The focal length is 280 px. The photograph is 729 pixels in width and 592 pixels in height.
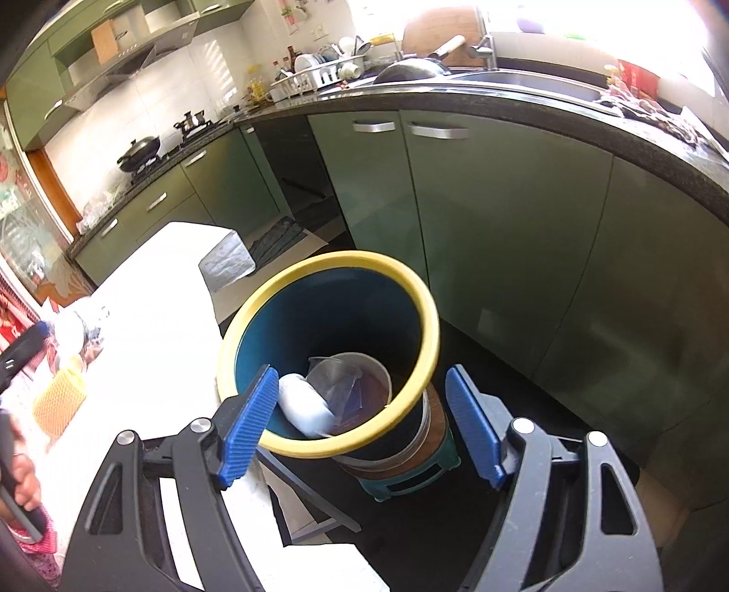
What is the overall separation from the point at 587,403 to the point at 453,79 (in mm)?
859

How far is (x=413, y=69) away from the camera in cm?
54.9

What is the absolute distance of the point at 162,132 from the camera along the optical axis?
1321 mm

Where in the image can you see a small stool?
(410, 478)

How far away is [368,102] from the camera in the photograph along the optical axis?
495 millimetres

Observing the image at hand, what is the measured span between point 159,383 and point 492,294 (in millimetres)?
650

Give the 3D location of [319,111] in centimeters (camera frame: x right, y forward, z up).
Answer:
(-11.6, 64.8, 52.1)

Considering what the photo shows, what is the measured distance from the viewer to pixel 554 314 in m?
0.47

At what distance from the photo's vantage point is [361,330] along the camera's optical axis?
0.38 metres

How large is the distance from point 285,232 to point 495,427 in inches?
69.92

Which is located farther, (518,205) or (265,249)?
(265,249)

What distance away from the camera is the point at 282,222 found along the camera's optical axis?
5.870 ft

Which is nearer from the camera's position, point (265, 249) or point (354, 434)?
point (354, 434)

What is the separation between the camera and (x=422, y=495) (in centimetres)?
63.4

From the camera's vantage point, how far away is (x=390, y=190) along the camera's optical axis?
67.8 cm

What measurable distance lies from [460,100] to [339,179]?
0.56 metres

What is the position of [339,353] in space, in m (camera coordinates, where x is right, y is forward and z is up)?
(-0.033, 0.415, -0.082)
